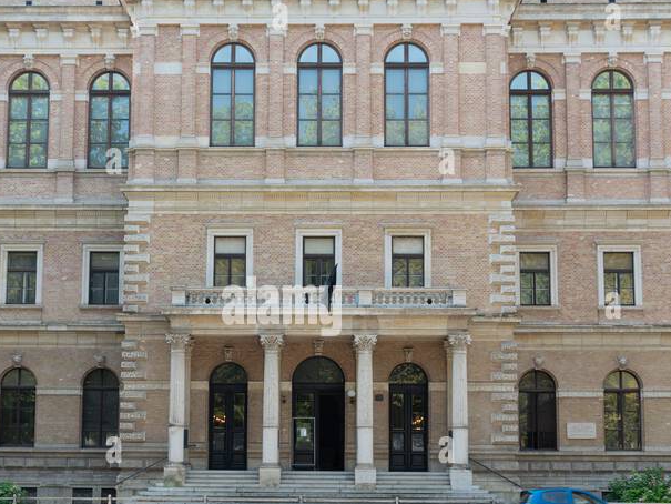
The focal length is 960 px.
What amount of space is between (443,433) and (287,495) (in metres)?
6.32

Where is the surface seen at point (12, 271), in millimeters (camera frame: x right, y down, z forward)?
(-12793, 760, 37490)

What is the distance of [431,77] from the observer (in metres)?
36.6

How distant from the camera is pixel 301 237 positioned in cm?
3539

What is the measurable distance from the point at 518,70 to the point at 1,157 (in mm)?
20989

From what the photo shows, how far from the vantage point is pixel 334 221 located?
3543cm

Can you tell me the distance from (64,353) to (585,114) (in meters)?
22.6

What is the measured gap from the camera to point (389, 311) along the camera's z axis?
3254 cm

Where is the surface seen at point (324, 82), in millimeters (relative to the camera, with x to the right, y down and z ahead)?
(-455, -6252, 36806)

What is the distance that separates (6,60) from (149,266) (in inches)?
443

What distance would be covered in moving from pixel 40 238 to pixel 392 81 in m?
14.9

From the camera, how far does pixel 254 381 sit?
34.1m

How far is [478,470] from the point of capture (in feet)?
109

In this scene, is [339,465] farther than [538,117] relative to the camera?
No

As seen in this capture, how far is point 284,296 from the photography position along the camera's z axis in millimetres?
33735

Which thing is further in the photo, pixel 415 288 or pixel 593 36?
pixel 593 36

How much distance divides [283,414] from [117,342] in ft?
24.5

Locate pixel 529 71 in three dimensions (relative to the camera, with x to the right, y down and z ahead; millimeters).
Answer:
(7749, -7143, 40111)

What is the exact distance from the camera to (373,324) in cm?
3252

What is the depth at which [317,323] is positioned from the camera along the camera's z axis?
32.8 m
